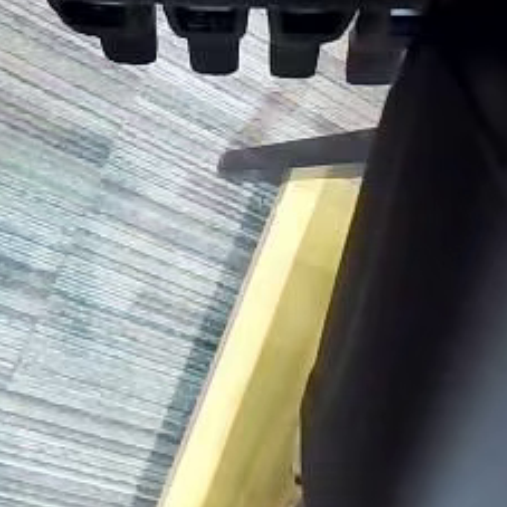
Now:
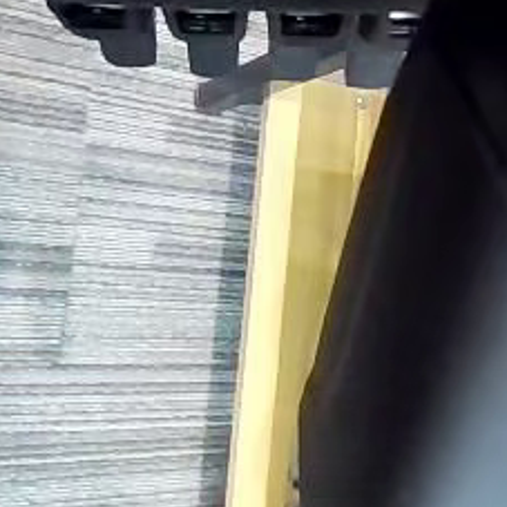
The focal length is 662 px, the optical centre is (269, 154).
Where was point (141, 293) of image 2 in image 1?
[110, 340]
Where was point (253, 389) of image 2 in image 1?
[190, 468]
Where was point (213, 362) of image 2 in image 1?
[160, 431]
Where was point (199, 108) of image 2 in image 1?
[221, 172]
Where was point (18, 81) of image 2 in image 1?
[54, 102]
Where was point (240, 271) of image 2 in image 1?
[213, 345]
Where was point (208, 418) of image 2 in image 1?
[138, 488]
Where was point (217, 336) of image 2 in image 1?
[173, 404]
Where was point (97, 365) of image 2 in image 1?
[43, 400]
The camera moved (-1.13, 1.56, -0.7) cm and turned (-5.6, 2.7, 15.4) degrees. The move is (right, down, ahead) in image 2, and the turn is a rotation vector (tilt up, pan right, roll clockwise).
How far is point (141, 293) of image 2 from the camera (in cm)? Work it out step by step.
Same point in image 1: (110, 340)
Lens distortion: small
Without the rotation = (110, 340) rotated by (5.6, -2.7, -15.4) degrees = (127, 313)
Parallax in y = 313 - 293 = 20 px
Pixels from centre = 313 - 154 = 159 px
Depth = (focal length * move down - pixels from centre * move ahead) / parallax = (662 * 1.56 - 159 * (-0.7)) / 20 = (1032.72 - (-111.3)) / 20 = 1144.02 / 20 = 57.2 cm
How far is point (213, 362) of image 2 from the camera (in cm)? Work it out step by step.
Same point in image 1: (160, 431)
Lens distortion: small
Without the rotation = (160, 431) rotated by (5.6, -2.7, -15.4) degrees = (200, 382)
Parallax in y = 382 - 362 = 20 px
Pixels from centre = 382 - 154 = 228 px
Depth = (focal length * move down - pixels from centre * move ahead) / parallax = (662 * 1.56 - 228 * (-0.7)) / 20 = (1032.72 - (-159.6)) / 20 = 1192.32 / 20 = 59.6 cm
